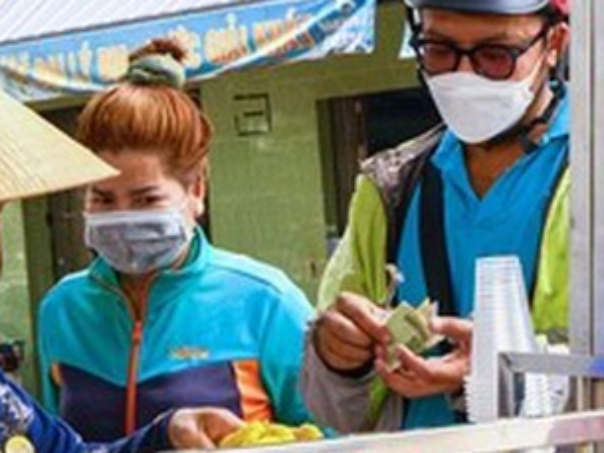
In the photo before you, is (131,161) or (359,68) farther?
(359,68)

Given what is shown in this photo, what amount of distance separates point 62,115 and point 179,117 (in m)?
11.2

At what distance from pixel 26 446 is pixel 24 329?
12.5 metres

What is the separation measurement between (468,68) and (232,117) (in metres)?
9.93

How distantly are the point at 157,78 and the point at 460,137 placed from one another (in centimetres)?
89

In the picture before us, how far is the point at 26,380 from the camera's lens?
1429cm

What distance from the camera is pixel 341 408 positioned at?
277 cm

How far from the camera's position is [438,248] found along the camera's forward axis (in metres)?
3.09

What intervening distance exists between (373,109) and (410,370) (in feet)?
30.1

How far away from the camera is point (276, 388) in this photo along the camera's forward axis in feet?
11.7

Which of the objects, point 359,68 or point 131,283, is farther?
point 359,68

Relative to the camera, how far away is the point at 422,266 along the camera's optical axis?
3.12m

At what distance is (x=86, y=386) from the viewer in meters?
3.64

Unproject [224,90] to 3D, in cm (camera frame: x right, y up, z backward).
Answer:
(-53, 95, -1273)

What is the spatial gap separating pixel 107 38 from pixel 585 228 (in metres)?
8.92

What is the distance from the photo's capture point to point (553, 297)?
2.89 meters

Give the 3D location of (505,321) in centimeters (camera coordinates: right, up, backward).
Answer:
(26, -12, -234)

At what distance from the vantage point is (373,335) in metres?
2.62

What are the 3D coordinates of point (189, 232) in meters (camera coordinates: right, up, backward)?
(-0.22, -0.01, -3.57)

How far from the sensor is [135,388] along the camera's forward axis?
11.7 feet
